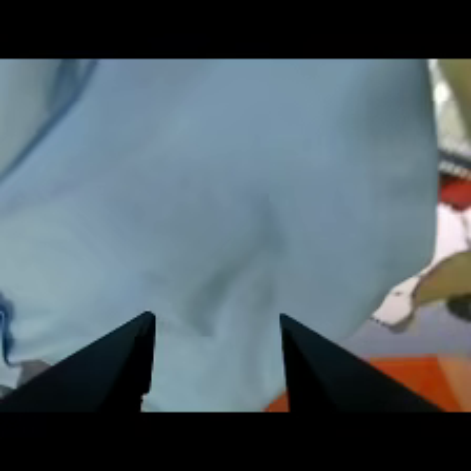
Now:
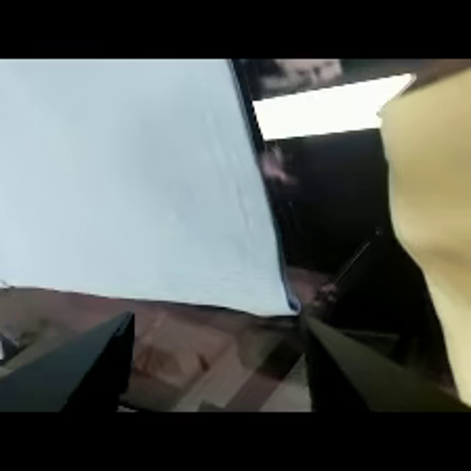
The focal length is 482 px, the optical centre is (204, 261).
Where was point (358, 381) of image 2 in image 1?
on the gripper
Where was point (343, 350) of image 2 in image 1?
on the gripper
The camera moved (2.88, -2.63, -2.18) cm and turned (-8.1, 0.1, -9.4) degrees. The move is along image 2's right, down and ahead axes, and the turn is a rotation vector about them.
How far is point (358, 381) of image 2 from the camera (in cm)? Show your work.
Match in image 1: it moves with the camera, so can't triangulate
Depth: about 11.7 cm
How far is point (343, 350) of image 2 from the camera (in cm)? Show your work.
Match in image 1: it moves with the camera, so can't triangulate
Depth: about 13.3 cm
